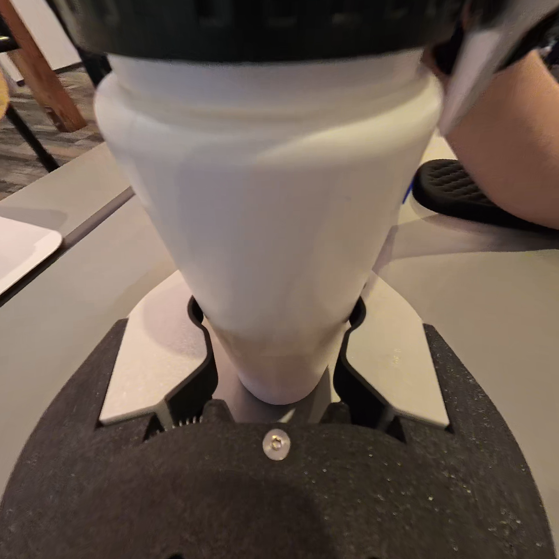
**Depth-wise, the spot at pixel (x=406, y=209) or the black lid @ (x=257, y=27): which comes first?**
black lid @ (x=257, y=27)

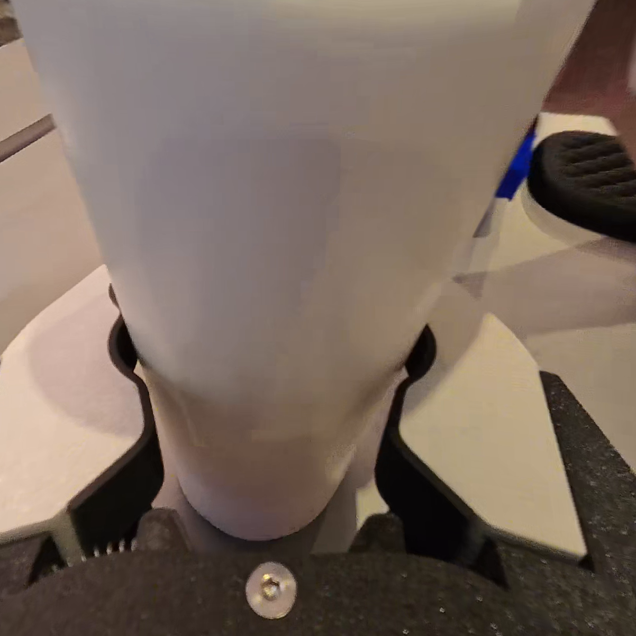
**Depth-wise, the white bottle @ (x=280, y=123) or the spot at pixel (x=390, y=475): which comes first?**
white bottle @ (x=280, y=123)

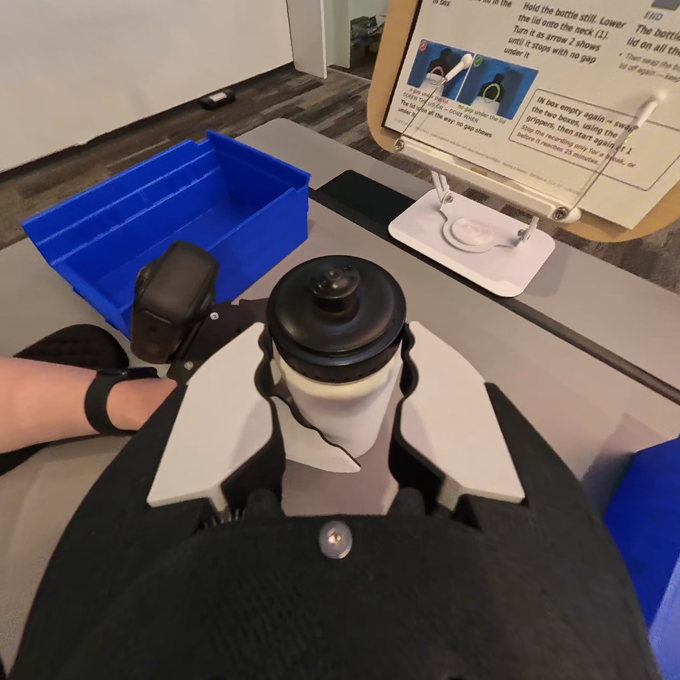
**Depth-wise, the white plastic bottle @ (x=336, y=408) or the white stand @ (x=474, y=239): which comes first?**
white plastic bottle

